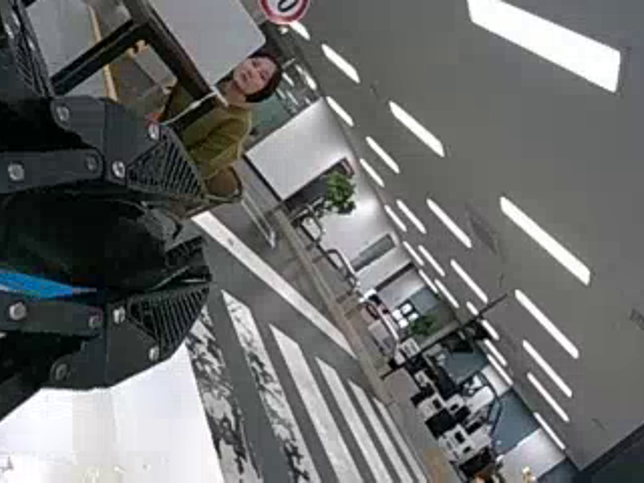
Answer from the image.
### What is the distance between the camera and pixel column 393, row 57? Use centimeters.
Pixel column 393, row 57 sits about 503.6 cm away.

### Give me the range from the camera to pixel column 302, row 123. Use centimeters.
Pixel column 302, row 123 sits about 859.2 cm away.

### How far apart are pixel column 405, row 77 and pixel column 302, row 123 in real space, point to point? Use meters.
approx 3.798 m

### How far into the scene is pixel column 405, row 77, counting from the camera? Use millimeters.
It's 5062 mm away.

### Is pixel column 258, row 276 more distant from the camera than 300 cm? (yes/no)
Yes.

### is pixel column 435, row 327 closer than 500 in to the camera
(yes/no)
Yes.

